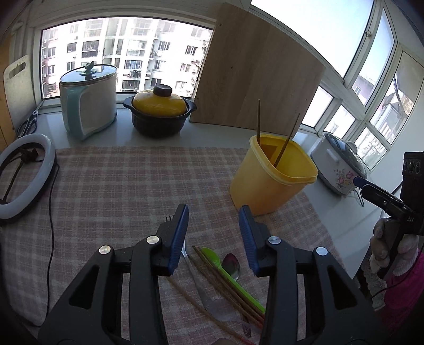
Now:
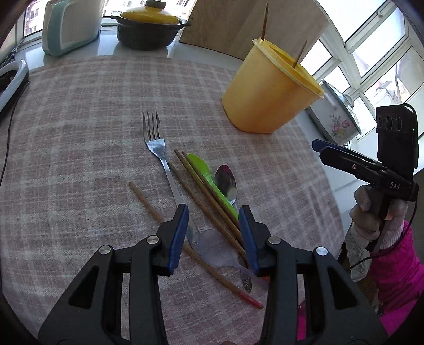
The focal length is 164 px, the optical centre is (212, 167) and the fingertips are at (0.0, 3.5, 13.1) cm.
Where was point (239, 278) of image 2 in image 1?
[241, 328]
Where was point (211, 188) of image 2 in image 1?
[220, 270]
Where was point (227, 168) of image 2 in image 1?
[233, 256]
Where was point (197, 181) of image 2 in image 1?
[209, 266]
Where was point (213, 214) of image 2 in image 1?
[221, 288]
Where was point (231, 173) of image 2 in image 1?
[236, 258]
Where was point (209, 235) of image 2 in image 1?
[218, 301]
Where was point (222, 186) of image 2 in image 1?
[228, 271]
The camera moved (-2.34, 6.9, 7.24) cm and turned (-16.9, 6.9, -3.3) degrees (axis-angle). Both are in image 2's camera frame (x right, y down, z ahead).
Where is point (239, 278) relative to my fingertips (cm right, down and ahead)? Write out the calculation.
Same point in image 1: (241, 328)
Lens distortion: too large to triangulate
Depth by eye ≈ 16.1 cm
Right of the camera ≈ 3.2 cm
Down from the camera ≈ 13.3 cm
From the fingertips = (right, down, depth) − fingertips = (3.2, 13.3, 16.1) − (0.0, 3.5, 13.1) = (3.2, 9.8, 3.0) cm
Between the fingers? no
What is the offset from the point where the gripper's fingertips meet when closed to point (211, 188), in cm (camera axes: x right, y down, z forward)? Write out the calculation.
Same point in image 1: (220, 270)
Lens distortion: too large to triangulate
Depth by eye ≈ 18.9 cm
Right of the camera = (x − centre x) × depth ÷ focal length = (211 − 212) × 18.9 ÷ 164 = -0.1 cm
Down from the camera = (y − centre y) × depth ÷ focal length = (188 − 167) × 18.9 ÷ 164 = 2.4 cm
From the fingertips = (right, down, depth) − fingertips = (-0.1, 2.4, 18.9) − (0.0, 3.5, 13.1) = (-0.1, -1.1, 5.8) cm
Between the fingers? no
